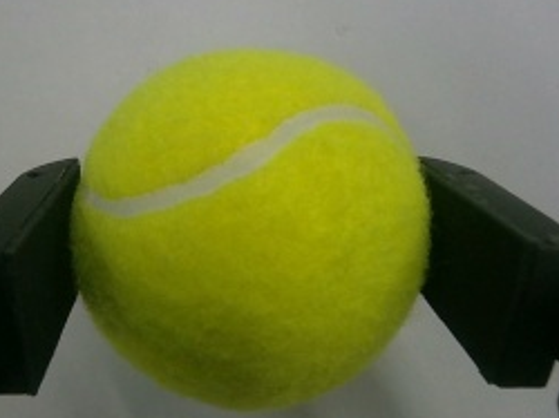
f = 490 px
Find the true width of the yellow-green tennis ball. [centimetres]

Approximately 6.3 centimetres.

